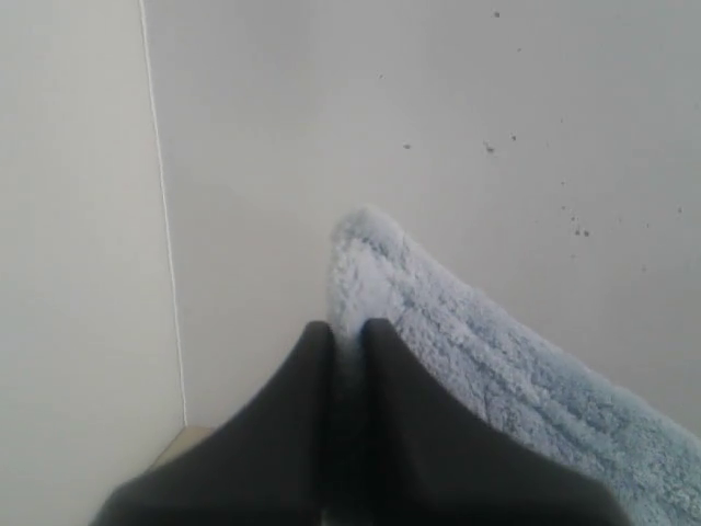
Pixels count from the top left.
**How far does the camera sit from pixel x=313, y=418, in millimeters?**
76 millimeters

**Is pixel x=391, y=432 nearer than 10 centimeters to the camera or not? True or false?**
true

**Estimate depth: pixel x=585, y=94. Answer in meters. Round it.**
0.58 meters

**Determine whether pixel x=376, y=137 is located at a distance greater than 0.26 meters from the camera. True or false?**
true

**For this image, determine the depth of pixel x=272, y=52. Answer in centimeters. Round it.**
65 centimeters

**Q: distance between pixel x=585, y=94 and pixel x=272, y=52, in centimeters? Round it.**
36 centimeters

